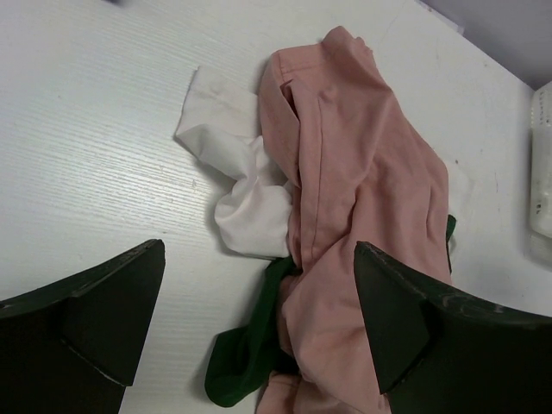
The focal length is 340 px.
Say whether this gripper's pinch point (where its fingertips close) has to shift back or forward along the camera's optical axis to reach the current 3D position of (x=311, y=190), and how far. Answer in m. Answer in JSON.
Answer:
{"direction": "forward", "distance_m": 0.152}

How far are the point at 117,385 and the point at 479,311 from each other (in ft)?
0.34

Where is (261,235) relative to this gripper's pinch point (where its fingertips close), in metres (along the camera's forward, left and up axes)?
(0.160, 0.002, -0.007)

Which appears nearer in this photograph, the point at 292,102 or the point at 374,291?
the point at 374,291

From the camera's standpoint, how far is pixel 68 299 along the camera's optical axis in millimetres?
83

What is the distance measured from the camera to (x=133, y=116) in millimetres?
290

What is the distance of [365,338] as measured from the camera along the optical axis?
281mm

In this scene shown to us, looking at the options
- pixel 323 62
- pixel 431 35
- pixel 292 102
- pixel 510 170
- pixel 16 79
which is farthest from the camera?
pixel 510 170

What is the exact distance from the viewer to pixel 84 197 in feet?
0.88

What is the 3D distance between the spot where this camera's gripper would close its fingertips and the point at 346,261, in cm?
15.2

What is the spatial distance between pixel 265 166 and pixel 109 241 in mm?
155

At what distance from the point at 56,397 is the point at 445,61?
60.8 centimetres

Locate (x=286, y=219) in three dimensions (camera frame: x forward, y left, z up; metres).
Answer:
(0.322, -0.016, -0.009)

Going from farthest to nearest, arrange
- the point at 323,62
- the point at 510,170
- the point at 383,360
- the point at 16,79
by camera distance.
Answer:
the point at 510,170, the point at 323,62, the point at 16,79, the point at 383,360

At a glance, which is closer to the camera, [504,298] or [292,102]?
[292,102]

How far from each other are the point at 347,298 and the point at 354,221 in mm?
71

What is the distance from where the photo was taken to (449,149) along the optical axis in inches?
19.74

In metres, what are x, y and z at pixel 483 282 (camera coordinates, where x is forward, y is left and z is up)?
(0.514, -0.328, -0.111)

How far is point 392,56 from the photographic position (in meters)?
0.46

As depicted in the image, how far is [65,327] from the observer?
80 millimetres

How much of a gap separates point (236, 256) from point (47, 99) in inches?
7.98

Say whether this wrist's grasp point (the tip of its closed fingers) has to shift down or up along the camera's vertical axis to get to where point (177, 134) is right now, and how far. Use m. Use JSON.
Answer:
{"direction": "up", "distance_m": 0.085}

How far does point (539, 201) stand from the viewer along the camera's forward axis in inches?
22.86

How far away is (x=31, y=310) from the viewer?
0.07m

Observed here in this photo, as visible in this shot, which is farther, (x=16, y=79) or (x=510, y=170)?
(x=510, y=170)

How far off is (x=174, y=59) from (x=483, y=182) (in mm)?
495

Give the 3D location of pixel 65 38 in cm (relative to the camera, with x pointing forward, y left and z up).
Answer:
(27.0, 16.4, 13.9)
